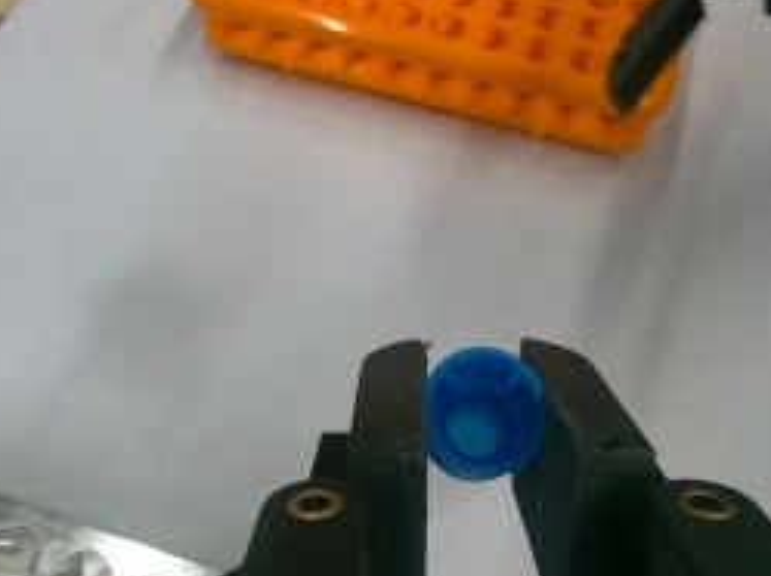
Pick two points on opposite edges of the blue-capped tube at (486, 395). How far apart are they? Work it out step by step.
Actual size ≈ 1.8 cm
Edges: (486, 348), (486, 478)
Apparent size = 478 - 348 = 130 px
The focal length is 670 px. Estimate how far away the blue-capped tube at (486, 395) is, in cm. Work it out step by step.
Distance from the camera = focal length * actual size / apparent size = 670 * 1.8 / 130 = 9.3 cm
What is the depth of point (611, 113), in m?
0.318
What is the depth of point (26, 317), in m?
0.306
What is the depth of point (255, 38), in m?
0.351
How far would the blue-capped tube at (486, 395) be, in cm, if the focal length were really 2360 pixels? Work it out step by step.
Distance from the camera = focal length * actual size / apparent size = 2360 * 1.8 / 130 = 32.7 cm
